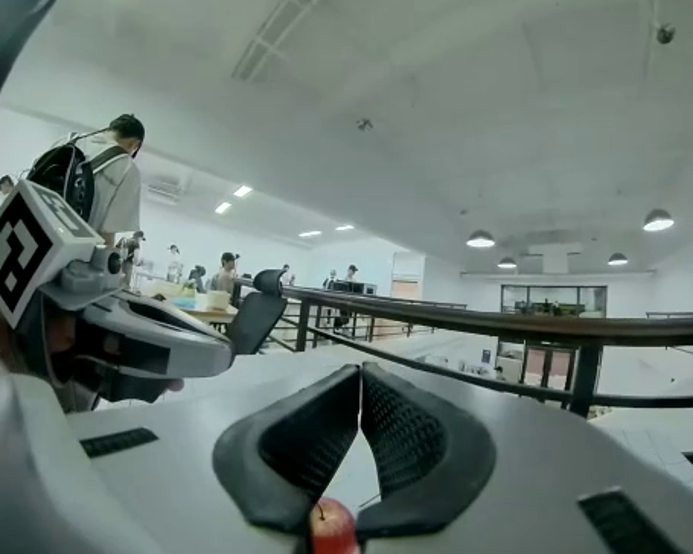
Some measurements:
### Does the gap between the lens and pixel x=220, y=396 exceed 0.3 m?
yes

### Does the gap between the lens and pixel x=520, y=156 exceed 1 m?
yes

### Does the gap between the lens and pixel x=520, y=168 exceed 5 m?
no

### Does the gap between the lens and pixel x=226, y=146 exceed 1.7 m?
yes

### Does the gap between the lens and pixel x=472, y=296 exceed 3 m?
yes

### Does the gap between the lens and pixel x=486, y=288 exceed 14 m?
no

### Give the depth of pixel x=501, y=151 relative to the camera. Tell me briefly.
That's 2.77 m.

